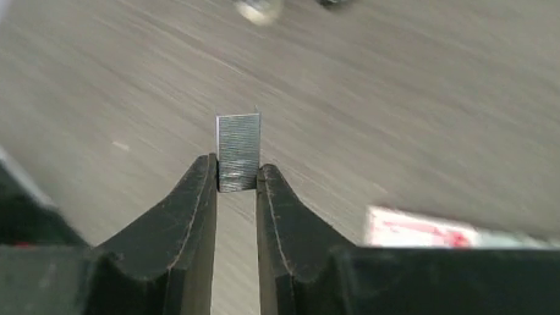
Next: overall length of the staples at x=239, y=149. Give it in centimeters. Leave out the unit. 2.2
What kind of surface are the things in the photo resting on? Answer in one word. Table
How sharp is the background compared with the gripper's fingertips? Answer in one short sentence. The background is blurry, while the fingertips are fairly sharp.
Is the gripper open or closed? Nearly closed, holding something
